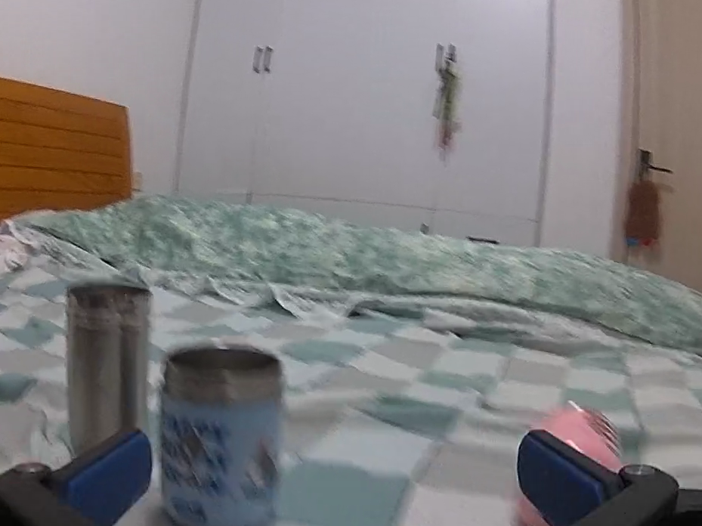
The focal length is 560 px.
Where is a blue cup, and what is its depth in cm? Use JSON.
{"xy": [220, 404], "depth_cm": 32.0}
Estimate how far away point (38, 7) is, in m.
1.683
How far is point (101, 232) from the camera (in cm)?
143.3
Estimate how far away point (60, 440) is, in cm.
41.7
